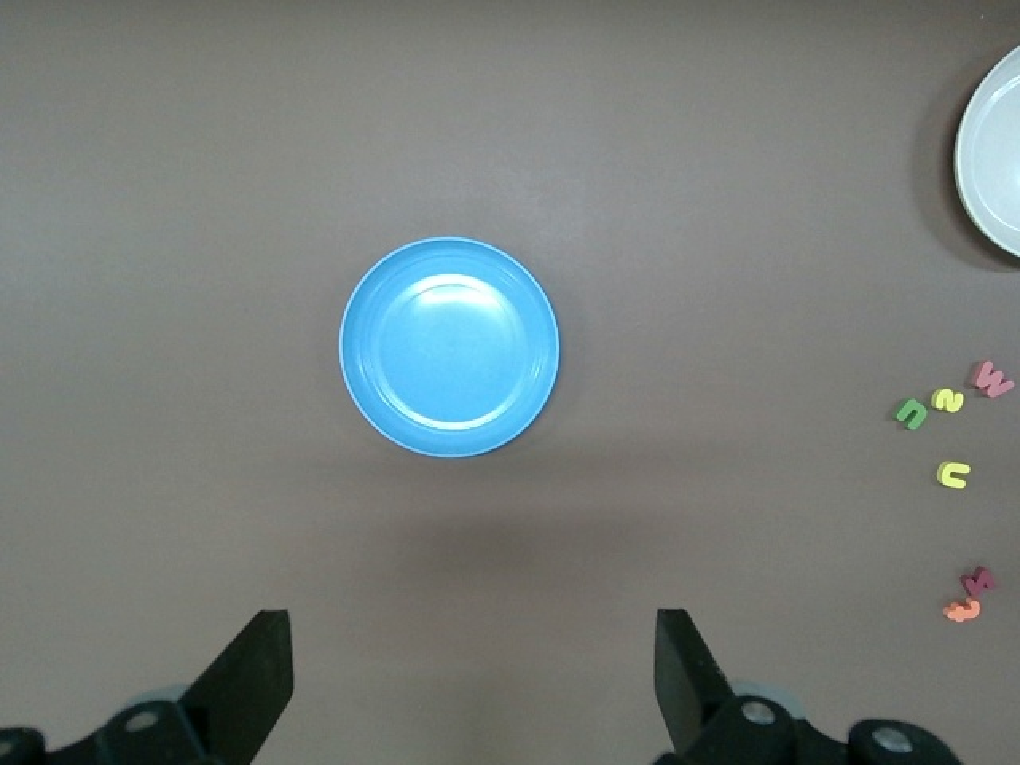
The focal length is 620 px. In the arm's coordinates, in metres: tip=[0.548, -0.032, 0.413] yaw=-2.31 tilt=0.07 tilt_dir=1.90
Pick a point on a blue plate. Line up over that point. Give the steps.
Blue plate: pixel (448, 330)
Going straight down, the gripper lands at: (518, 391)
Offset right in the image ≈ -0.063 m
Offset up in the image ≈ 0.057 m
Image right, in the arm's axes = (cos(yaw), sin(yaw)) = (cos(-2.31), sin(-2.31)) = (-0.674, -0.739)
Image up, in the arm's axes = (-sin(yaw), cos(yaw)) = (0.739, -0.674)
Move = offset right · image right + offset up · image up = -0.063 · (-0.674, -0.739) + 0.057 · (0.739, -0.674) = (0.085, 0.008) m
Goal = tip + move = (0.548, -0.032) + (0.085, 0.008) = (0.633, -0.024) m
Distance to move = √(0.085² + 0.008²) = 0.085 m
Already lined up (within 0.02 m)? 0.085 ≥ 0.02, so no
